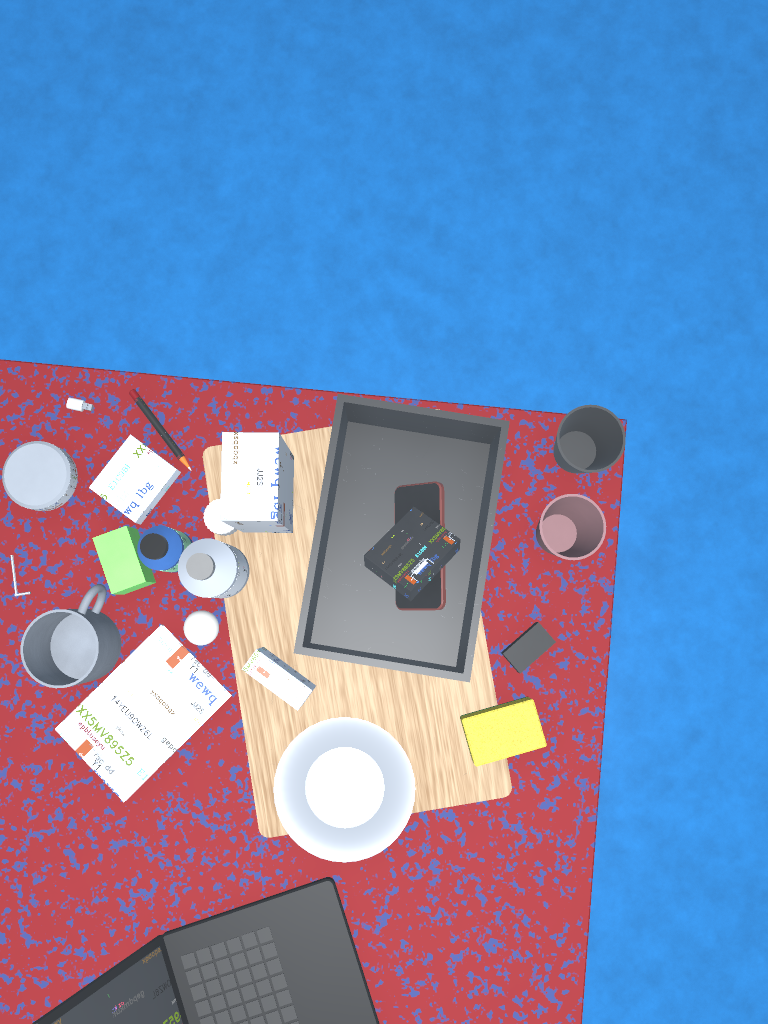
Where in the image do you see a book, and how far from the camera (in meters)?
[143,712], 1.177 meters

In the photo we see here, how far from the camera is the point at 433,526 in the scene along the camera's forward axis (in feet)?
3.604

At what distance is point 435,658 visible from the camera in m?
1.188

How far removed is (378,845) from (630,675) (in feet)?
3.587

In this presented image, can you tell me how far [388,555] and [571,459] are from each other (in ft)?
0.954

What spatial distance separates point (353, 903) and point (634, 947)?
1145 mm

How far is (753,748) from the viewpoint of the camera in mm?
2085

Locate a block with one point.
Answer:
[528,647]

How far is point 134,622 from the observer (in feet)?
3.928

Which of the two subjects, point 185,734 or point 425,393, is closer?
point 185,734

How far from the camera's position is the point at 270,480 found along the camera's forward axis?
1.041 m

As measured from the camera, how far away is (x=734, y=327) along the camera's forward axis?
2.177 meters

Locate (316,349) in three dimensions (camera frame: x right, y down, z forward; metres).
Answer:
(-0.153, -0.369, 2.175)

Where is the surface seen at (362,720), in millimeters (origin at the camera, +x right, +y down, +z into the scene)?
(-26, 255, 1169)

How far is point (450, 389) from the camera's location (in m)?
2.165

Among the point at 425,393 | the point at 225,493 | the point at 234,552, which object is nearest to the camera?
the point at 225,493

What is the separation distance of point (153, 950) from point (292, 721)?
1.010 feet

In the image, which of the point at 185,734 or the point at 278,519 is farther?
the point at 185,734

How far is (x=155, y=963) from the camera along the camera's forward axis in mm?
1125
